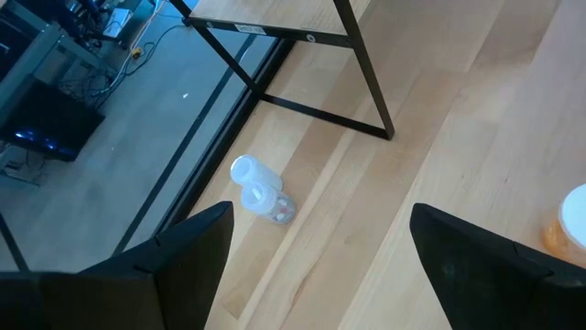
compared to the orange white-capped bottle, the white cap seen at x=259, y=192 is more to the left in this shot.
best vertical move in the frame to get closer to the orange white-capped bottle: down
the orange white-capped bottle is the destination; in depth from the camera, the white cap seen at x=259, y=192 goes closer
